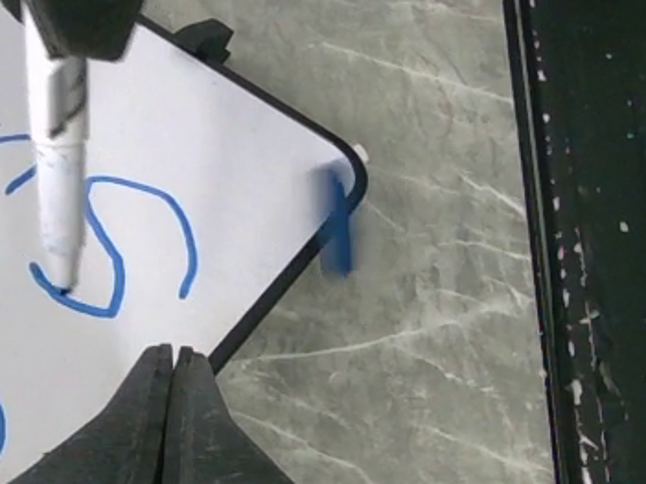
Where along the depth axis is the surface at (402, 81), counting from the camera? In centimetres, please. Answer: Its depth is about 38.5 centimetres.
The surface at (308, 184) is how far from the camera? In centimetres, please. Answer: Close to 32.4 centimetres.
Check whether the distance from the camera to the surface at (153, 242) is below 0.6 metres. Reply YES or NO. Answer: YES
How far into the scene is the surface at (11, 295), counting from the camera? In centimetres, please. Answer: I'd estimate 24.4 centimetres.
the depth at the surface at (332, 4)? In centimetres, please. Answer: Close to 39.5 centimetres.
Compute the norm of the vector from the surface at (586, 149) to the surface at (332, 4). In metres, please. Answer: It's about 0.136 metres.
